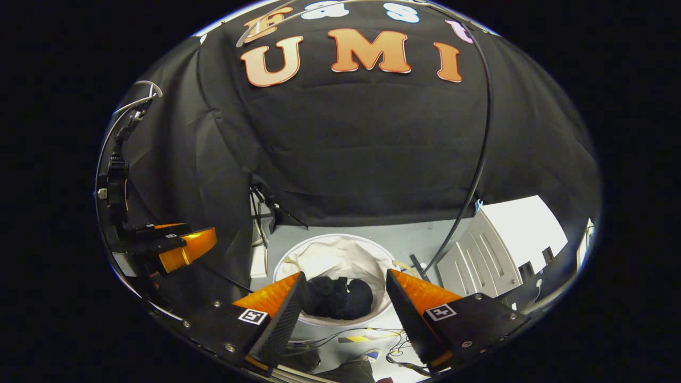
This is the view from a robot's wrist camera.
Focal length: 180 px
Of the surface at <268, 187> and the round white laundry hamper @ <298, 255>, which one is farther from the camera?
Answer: surface at <268, 187>
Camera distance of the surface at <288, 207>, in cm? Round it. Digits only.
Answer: 115
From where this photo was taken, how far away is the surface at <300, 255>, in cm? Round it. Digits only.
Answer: 58
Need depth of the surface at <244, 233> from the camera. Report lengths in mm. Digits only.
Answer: 1092
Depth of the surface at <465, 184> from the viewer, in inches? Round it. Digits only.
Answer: 37
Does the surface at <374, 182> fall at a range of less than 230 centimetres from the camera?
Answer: Yes.
